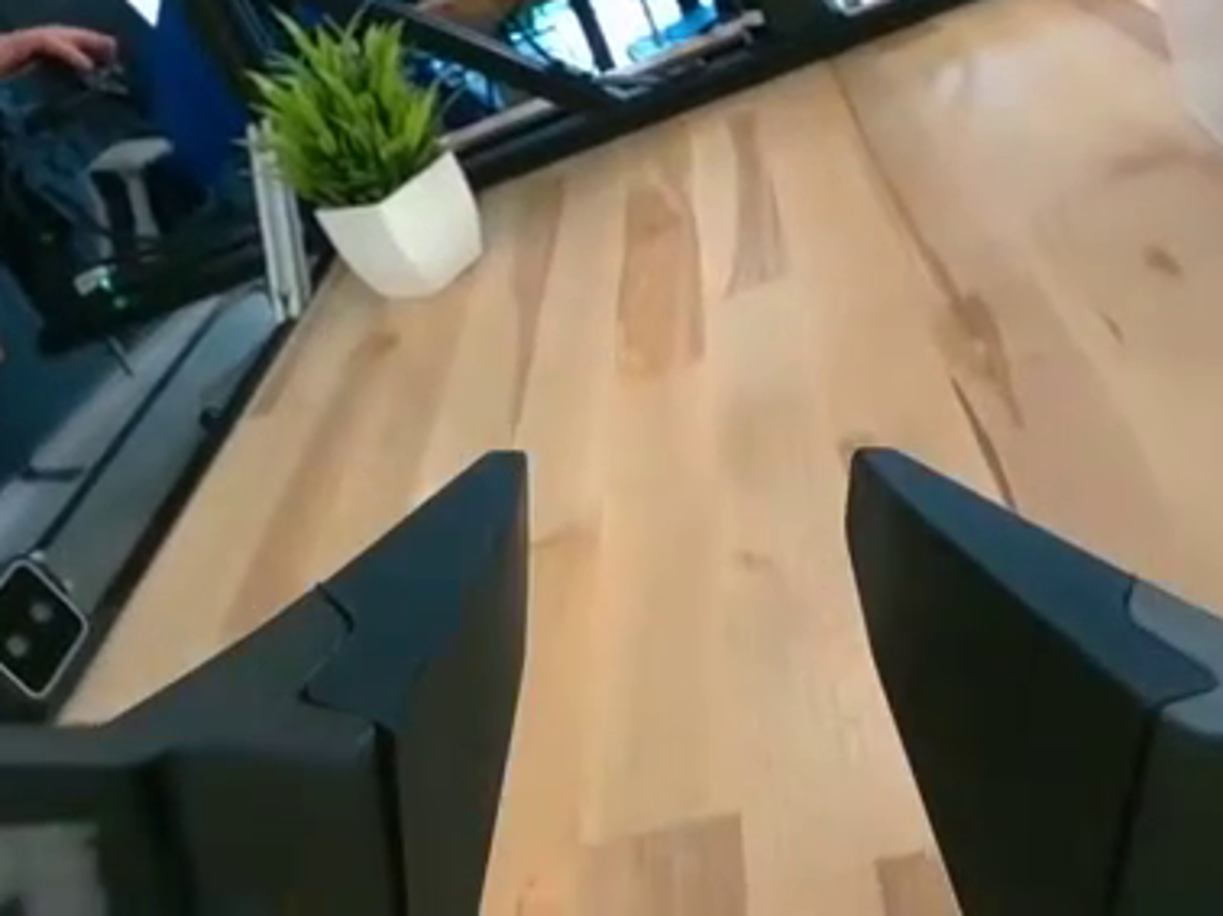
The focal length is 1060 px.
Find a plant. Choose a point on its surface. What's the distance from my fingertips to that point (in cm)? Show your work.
Where the fingertips would meet: at (714, 516), depth ~ 10.9 cm
Plant: at (344, 118), depth ~ 59.2 cm
Ahead = object depth - fingertip depth = 59.2 - 10.9 = 48.3 cm
Right of the fingertips ~ -16.1 cm
Down from the fingertips ~ -14.2 cm
Total distance = sqrt(ahead**2 + right**2 + down**2) = sqrt(48.3**2 + (-16.1)**2 + (-14.2)**2) = 52.9 cm
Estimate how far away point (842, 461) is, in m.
0.36
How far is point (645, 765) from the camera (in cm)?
28.6
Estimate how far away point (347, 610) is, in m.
0.07
